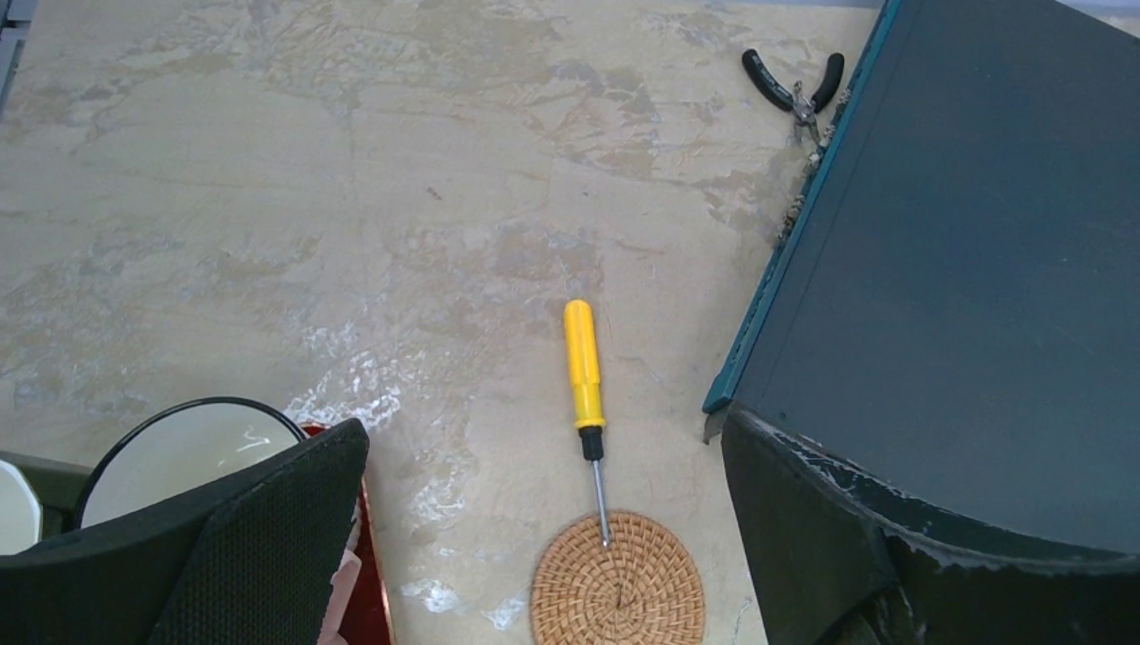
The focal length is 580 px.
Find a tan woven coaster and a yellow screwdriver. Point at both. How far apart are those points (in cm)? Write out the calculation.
Tan woven coaster: at (619, 594), depth ≈ 31.8 cm
Yellow screwdriver: at (576, 316), depth ≈ 36.1 cm
Offset across the image ≈ 15.7 cm
Depth offset = 36.1 − 31.8 = 4.3 cm
Distance = √(offset across the image² + depth offset²) = √(15.7² + 4.3²) = 16.3 cm
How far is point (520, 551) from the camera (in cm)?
32.5
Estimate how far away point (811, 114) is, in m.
0.446
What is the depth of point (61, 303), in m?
0.344
